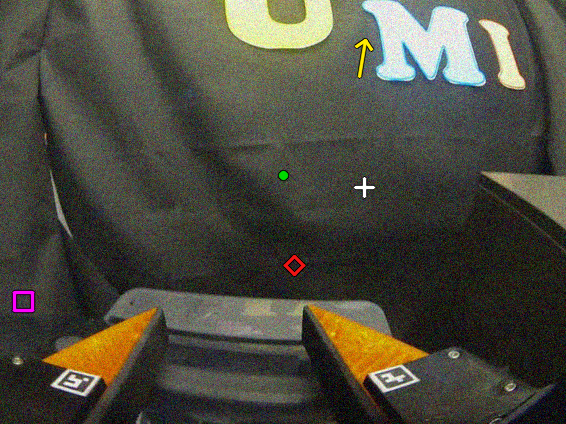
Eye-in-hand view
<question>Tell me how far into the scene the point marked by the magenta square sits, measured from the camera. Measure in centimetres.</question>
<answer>I'd estimate 42.5 cm.</answer>
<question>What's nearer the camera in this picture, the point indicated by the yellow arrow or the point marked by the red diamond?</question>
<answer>the point indicated by the yellow arrow</answer>
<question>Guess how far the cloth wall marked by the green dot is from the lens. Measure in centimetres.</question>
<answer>71.1 cm or so.</answer>
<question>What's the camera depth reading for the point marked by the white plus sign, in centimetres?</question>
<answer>It's roughly 75.8 cm from the lens.</answer>
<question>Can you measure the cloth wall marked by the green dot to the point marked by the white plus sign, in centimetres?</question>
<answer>roughly 22.9 cm</answer>
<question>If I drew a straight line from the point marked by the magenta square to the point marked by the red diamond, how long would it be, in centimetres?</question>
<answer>Best guess: 74.7 cm.</answer>
